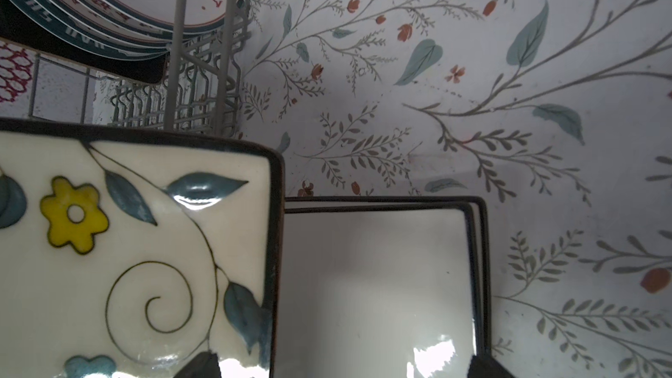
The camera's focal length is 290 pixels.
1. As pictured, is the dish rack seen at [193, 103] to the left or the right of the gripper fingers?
left
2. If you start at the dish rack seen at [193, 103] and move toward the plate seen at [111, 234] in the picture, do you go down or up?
down
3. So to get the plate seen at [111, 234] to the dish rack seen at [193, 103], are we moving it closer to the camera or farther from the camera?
farther
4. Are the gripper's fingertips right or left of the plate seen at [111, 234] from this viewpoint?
right
